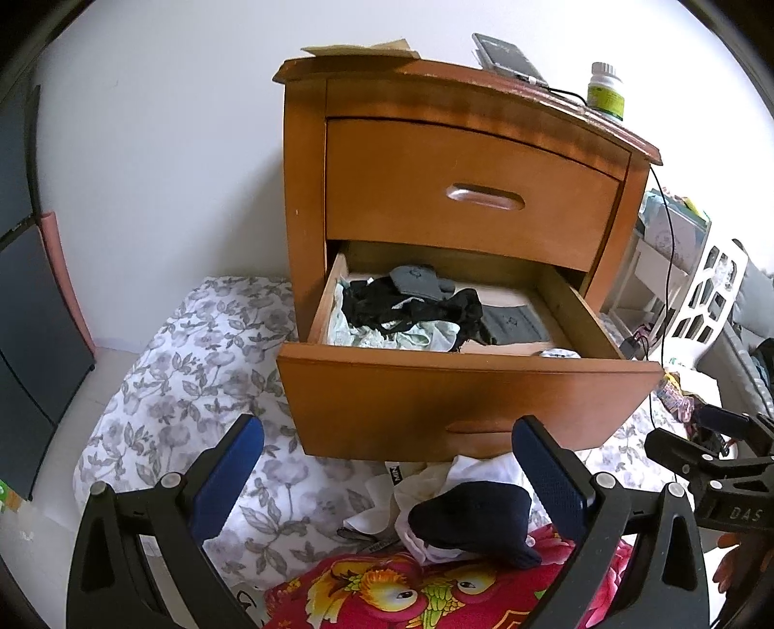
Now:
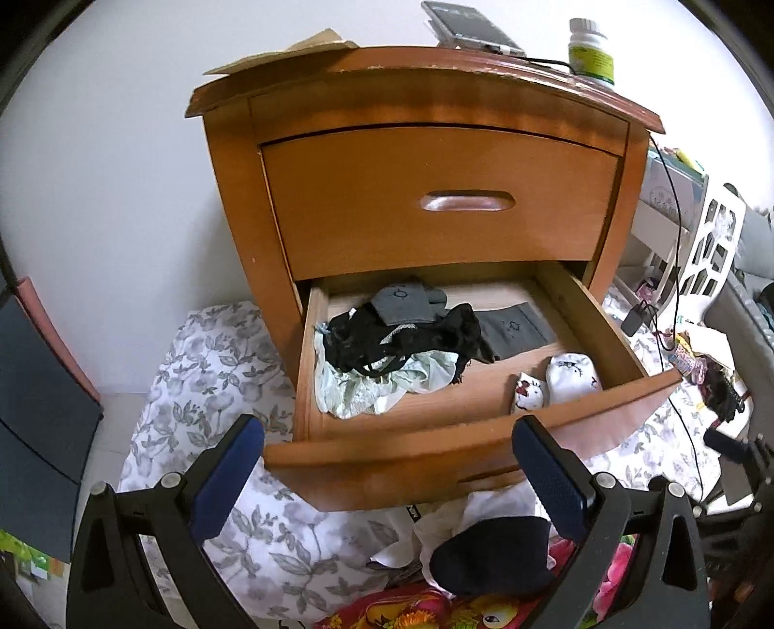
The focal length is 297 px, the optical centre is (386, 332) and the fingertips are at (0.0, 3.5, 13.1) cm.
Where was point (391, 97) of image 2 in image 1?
[437, 101]
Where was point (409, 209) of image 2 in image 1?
[436, 194]
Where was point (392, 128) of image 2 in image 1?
[433, 126]
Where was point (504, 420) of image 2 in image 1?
[499, 359]
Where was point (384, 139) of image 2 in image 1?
[426, 133]
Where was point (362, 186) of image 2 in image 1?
[401, 168]
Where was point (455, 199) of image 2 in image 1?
[474, 194]
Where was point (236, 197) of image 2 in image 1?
[297, 156]
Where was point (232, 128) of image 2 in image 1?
[308, 99]
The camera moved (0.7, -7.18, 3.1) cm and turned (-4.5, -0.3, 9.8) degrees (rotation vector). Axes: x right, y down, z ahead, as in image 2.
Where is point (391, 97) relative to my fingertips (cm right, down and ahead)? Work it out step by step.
In image 1: (437, 101)
Lens distortion: too large to triangulate
Estimated depth ≈ 18.5 cm
Right of the camera ≈ 0.4 cm
Down from the camera ≈ -19.0 cm
From the fingertips = (right, down, depth) − fingertips = (0.4, -19.0, 18.5) − (0.0, 3.5, 13.1) = (0.4, -22.5, 5.4) cm
Between the fingers? no
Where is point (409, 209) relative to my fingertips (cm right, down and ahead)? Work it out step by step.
In image 1: (436, 194)
Lens distortion: too large to triangulate
Estimated depth ≈ 26.4 cm
Right of the camera ≈ 2.2 cm
Down from the camera ≈ -11.7 cm
From the fingertips = (right, down, depth) − fingertips = (2.2, -11.7, 26.4) − (0.0, 3.5, 13.1) = (2.2, -15.2, 13.3) cm
Between the fingers? no
